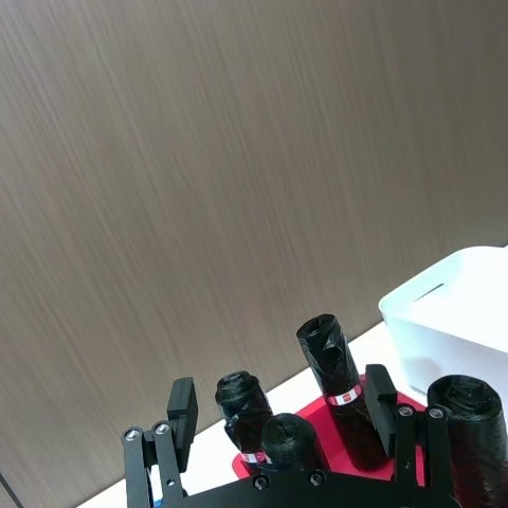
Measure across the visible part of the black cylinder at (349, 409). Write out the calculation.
Actual size ≈ 15.9 cm
Edge pixels: (313, 319), (373, 468)
Apparent size = √((373 - 313)² + (468 - 319)²) = 161 px
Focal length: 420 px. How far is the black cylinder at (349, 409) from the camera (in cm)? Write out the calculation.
Distance = focal length · actual size / apparent size = 420 · 15.9 / 161 = 41.5 cm
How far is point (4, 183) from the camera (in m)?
0.441
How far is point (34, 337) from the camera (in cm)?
46.7
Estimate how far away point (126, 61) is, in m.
0.476
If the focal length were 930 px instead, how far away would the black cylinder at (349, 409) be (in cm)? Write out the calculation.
Distance = focal length · actual size / apparent size = 930 · 15.9 / 161 = 91.8 cm
